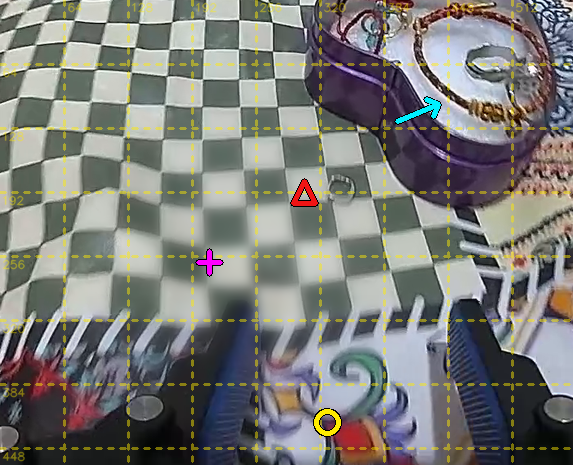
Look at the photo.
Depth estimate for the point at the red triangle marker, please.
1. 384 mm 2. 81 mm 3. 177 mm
3
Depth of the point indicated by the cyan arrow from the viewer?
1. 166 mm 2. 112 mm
1
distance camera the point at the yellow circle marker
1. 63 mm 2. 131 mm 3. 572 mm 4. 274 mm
2
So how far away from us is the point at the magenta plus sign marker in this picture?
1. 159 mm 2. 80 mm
1
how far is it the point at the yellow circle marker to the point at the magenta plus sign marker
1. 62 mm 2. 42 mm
1
